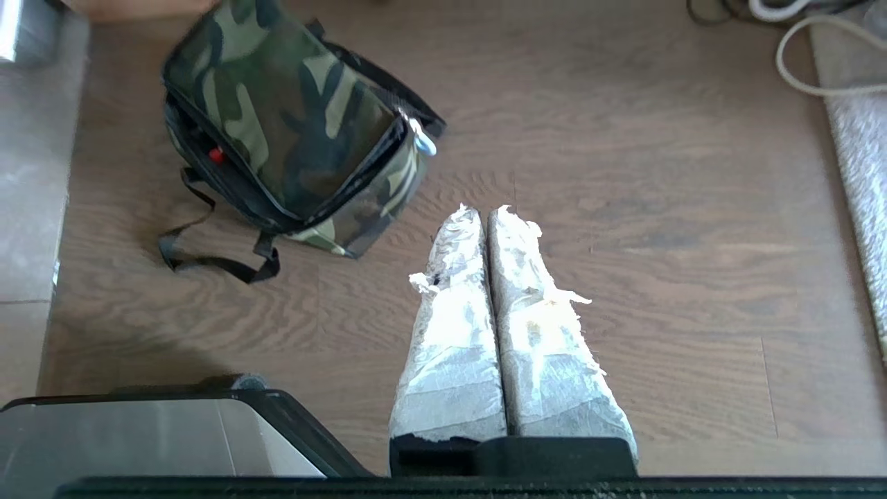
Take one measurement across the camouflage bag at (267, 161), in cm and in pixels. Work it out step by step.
Physical size ≈ 32.6 cm
Edge pixels: (167, 90), (375, 238)
Size in the image = √((375 - 167)² + (238 - 90)²) = 255 px
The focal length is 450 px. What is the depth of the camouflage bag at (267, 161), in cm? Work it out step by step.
Depth = focal length × physical size / size in the image = 450 × 32.6 / 255 = 57.5 cm
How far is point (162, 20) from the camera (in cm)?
78.3
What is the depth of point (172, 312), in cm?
68.0
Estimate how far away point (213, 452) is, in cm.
39.0
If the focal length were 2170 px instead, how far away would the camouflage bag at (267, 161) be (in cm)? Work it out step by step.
Depth = focal length × physical size / size in the image = 2170 × 32.6 / 255 = 277.4 cm
